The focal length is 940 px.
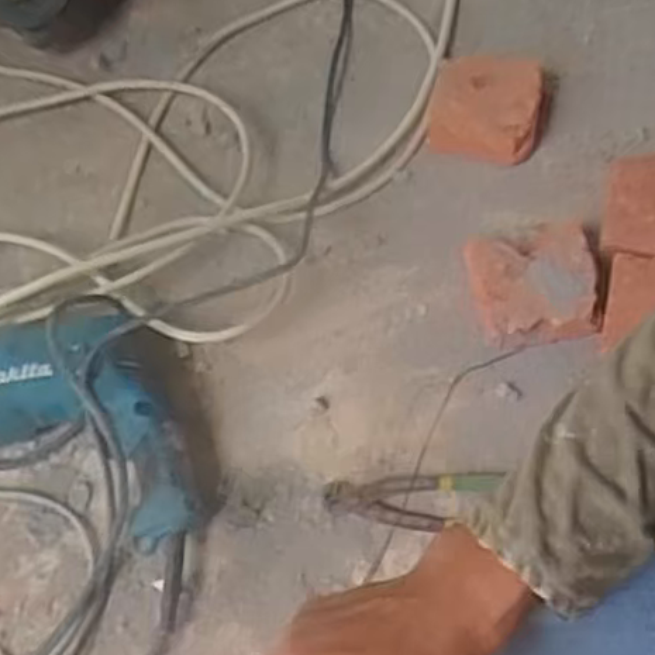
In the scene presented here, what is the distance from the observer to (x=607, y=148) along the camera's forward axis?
927mm

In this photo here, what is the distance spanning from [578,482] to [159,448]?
0.449m

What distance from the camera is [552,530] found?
1.295ft

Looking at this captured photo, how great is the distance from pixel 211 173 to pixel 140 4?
0.718ft

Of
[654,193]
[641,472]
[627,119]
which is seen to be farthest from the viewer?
[627,119]

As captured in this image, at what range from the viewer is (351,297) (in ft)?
2.849

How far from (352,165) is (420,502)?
342mm

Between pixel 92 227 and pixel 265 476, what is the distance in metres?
0.311

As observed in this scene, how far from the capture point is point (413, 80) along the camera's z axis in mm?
976

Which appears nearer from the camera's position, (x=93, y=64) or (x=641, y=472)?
(x=641, y=472)

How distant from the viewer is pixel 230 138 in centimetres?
93.9

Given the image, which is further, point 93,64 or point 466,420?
point 93,64

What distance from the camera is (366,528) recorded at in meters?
0.763

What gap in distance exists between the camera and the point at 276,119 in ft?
3.130

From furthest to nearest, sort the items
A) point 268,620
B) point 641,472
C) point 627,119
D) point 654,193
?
point 627,119 > point 654,193 > point 268,620 > point 641,472

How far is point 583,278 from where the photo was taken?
0.809m

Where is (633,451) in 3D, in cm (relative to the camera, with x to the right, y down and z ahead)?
(13.1, 5.3, 39.3)

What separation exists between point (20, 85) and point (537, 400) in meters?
0.602

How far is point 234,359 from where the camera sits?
0.854 m

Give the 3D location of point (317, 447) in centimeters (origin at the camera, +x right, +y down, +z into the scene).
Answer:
(-0.7, 10.3, 80.7)

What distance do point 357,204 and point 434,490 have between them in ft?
0.950

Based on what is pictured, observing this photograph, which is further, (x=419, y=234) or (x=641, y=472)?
(x=419, y=234)

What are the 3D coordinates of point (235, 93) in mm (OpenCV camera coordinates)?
(-88, -230, 953)
